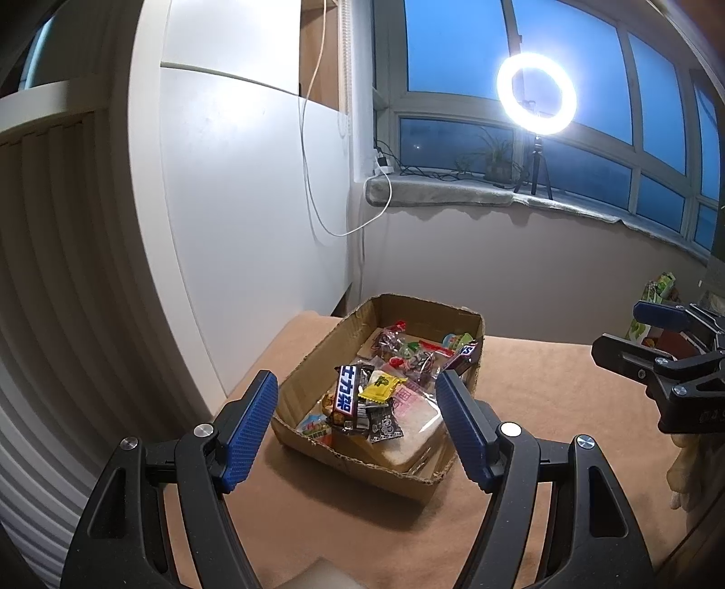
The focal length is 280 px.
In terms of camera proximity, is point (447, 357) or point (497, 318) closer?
point (447, 357)

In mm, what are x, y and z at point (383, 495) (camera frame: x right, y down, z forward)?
(25, 176, 209)

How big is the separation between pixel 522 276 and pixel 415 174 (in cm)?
61.1

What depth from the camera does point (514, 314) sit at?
0.802 meters

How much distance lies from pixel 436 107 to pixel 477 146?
292 millimetres

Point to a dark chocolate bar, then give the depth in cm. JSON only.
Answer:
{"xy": [347, 397], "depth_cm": 24.8}

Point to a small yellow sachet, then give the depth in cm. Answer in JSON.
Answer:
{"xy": [381, 388], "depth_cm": 24.9}

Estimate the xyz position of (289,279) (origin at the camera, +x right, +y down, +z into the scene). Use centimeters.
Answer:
(-11.7, -3.9, 48.0)

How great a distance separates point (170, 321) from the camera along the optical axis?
22.3cm

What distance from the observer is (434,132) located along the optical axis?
1.223 metres

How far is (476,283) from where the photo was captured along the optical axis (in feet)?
2.607

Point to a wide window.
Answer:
(453, 50)

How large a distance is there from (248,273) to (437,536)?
374 millimetres

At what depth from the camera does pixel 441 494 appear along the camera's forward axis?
20.4cm

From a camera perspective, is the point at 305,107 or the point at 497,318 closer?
the point at 305,107

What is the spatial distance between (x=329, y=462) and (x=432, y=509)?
104 mm

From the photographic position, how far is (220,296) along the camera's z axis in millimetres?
309

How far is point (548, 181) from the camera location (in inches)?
25.21

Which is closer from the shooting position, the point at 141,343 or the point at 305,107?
the point at 141,343

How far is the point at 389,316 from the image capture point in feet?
1.404
